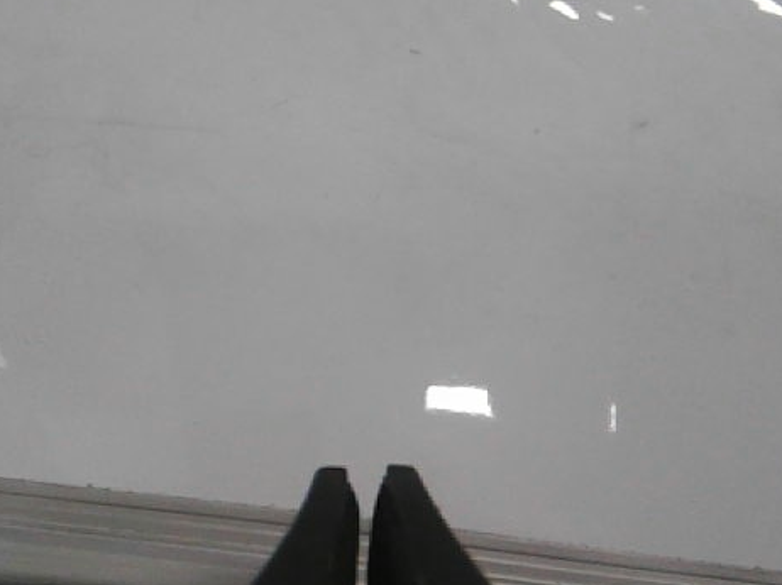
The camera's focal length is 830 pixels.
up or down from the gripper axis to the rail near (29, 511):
down
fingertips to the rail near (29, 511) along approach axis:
4.4 cm
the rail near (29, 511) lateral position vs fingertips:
6.6 cm left
